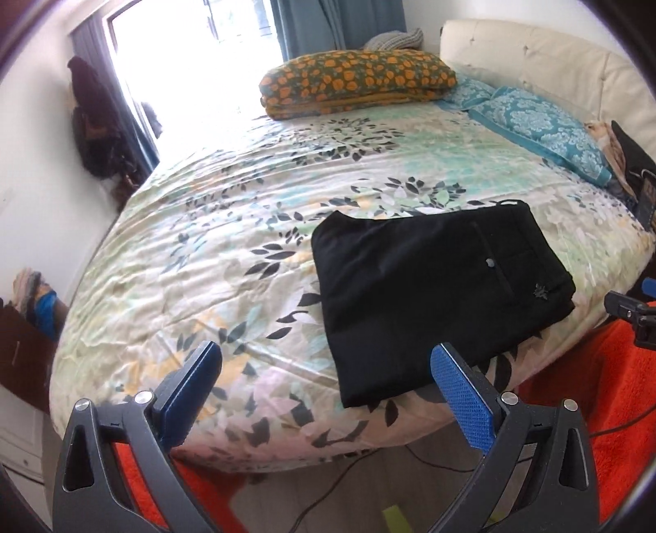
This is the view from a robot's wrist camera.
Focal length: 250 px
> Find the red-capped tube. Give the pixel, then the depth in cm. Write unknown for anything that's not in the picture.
unknown
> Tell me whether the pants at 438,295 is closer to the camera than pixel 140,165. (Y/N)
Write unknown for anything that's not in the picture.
Y
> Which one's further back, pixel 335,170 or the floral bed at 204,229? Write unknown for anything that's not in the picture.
pixel 335,170
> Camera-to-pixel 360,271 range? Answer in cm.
approx. 28.7 cm
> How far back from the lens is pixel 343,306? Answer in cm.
approx. 27.1 cm
